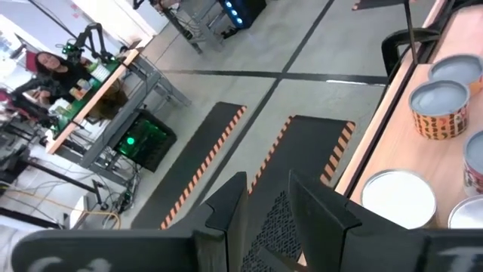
**Question:** How long is the yellow can near column 440, row 97 please?
A) 0.138 metres
B) 0.049 metres
C) 0.029 metres
D) 0.083 metres
**Answer:** D) 0.083 metres

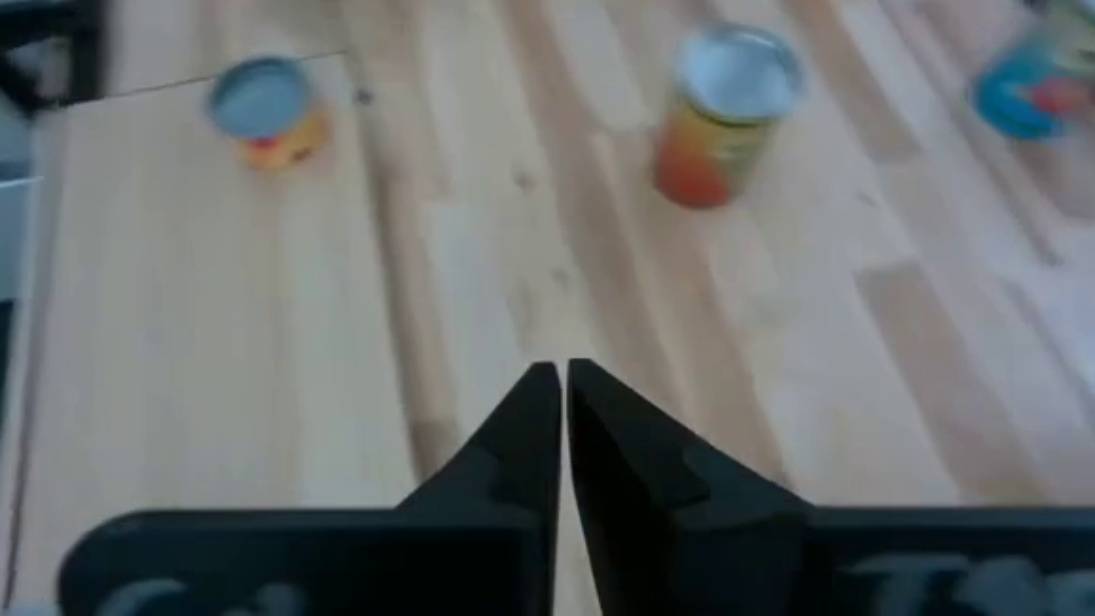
**Question:** How long is the shelved can near column 735, row 67 please?
A) 0.107 metres
B) 0.172 metres
**Answer:** A) 0.107 metres

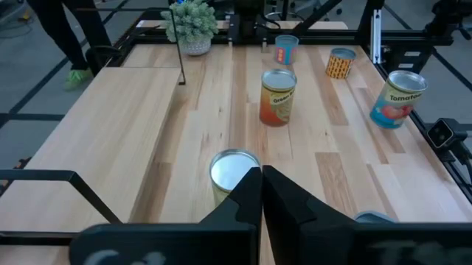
**Question:** How long is the orange can near column 279, row 78 please?
A) 0.025 metres
B) 0.232 metres
C) 0.111 metres
D) 0.053 metres
**Answer:** C) 0.111 metres

